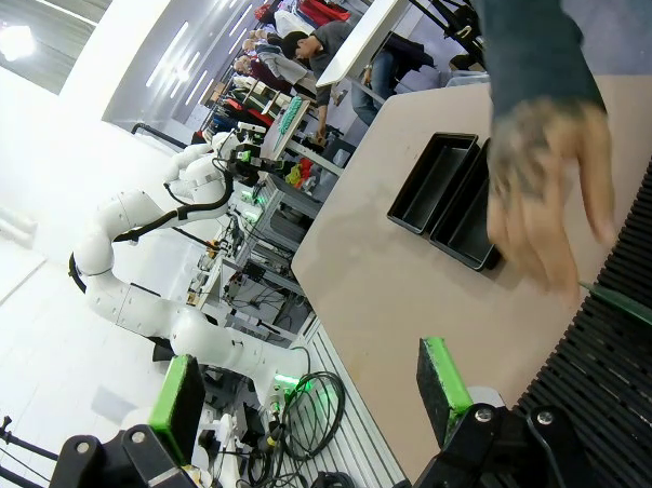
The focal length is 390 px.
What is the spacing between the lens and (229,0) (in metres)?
5.778

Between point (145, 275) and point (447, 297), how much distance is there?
267.5cm

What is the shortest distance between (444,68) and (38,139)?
14.358ft

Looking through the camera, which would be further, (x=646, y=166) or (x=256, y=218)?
(x=256, y=218)

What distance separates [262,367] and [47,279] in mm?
4000

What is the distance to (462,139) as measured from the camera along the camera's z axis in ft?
2.063

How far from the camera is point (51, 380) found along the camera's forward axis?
8.408ft

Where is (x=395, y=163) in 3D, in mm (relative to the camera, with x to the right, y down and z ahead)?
(158, -185, 870)

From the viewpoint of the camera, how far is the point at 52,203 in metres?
3.822

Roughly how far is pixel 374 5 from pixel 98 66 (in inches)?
126.70

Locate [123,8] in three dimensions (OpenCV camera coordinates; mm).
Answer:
(-2264, -2658, 3389)

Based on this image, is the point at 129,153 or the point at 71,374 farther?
the point at 129,153

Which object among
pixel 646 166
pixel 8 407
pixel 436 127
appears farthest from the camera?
pixel 8 407

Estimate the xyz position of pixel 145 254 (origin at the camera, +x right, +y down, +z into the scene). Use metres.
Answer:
(-1.371, 0.073, 2.746)

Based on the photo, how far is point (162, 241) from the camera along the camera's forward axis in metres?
2.786

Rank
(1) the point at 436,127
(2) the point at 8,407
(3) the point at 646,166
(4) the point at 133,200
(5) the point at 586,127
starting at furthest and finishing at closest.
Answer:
1. (2) the point at 8,407
2. (4) the point at 133,200
3. (1) the point at 436,127
4. (3) the point at 646,166
5. (5) the point at 586,127

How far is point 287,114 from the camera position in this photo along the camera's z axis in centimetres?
255.3

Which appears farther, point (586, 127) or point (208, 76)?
point (208, 76)

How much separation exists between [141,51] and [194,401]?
4.803 metres

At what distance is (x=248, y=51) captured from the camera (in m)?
6.008

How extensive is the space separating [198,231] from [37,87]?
2780 millimetres

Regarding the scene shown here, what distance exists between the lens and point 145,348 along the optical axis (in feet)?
12.505

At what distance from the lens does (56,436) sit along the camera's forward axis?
212.2cm
